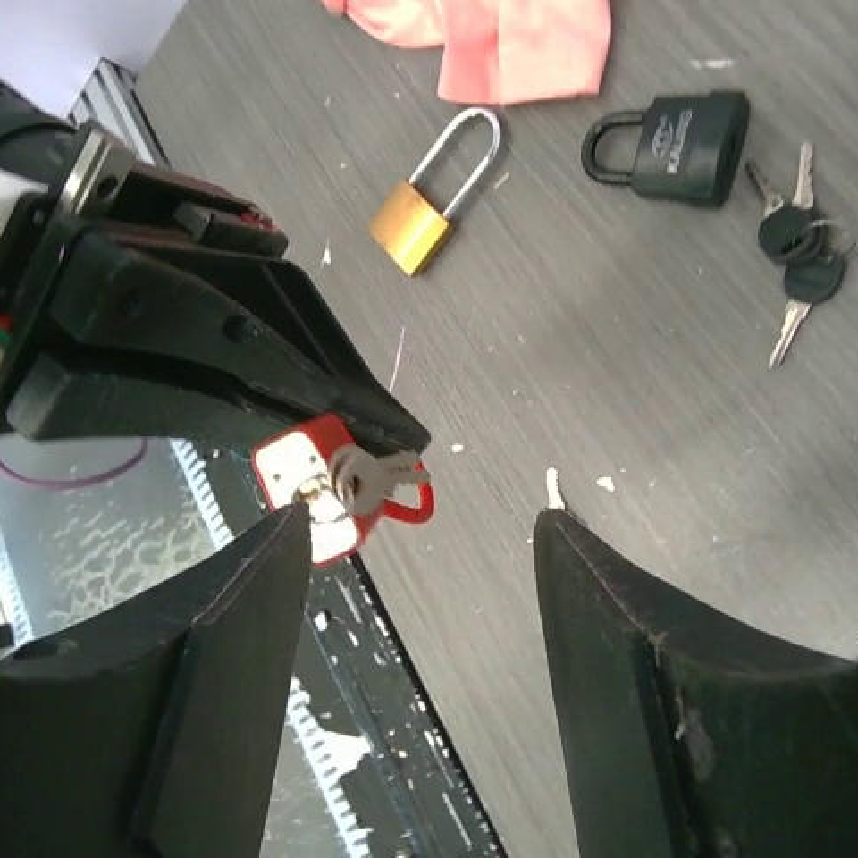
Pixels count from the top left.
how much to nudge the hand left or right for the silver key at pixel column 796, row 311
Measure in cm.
right: 18.9
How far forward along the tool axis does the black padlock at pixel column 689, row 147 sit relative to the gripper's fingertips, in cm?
26.8
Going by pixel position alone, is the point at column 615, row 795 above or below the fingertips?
below
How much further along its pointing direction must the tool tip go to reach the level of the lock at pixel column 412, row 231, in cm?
33.2
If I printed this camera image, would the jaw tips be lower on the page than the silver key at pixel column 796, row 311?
yes
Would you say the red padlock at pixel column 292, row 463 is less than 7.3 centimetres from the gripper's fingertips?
yes
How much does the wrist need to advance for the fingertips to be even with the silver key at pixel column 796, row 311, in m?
0.197
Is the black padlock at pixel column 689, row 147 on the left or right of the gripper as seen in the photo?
right
